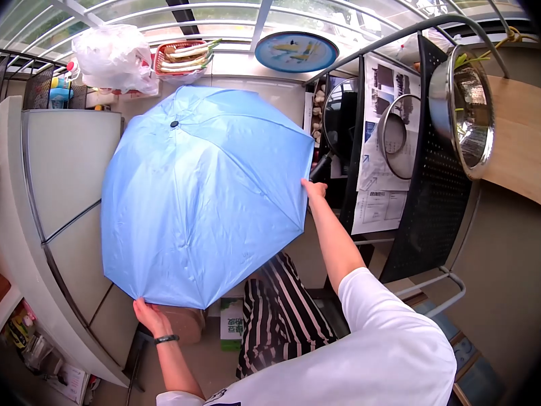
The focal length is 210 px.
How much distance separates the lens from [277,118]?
69.5 centimetres

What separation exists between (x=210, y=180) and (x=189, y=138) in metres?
0.13

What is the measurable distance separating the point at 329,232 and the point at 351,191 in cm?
17.6

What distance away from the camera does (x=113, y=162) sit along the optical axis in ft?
1.69

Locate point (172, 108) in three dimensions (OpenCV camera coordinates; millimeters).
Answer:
(-312, -300, 566)

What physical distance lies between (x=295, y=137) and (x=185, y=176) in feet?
1.30

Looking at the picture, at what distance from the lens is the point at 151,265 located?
0.44 m

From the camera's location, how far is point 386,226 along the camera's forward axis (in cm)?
67.7

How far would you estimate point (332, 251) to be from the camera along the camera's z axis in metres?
0.45

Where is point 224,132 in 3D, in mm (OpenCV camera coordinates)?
(-125, -192, 533)

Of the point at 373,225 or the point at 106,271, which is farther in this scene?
the point at 373,225

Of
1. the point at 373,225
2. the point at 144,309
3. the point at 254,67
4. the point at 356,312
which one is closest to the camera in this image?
the point at 356,312

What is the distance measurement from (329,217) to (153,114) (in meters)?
0.63

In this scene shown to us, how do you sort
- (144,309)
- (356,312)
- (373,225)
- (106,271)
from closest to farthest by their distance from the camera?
(356,312) → (144,309) → (106,271) → (373,225)

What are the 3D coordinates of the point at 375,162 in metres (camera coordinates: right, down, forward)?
(0.318, -0.120, 0.568)

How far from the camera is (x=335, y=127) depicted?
0.72m

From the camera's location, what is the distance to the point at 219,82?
1523 millimetres

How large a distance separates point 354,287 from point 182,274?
392mm

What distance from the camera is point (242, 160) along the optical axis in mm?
546

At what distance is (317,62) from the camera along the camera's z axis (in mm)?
822

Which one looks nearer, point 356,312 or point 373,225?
point 356,312

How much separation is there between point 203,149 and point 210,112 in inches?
5.79
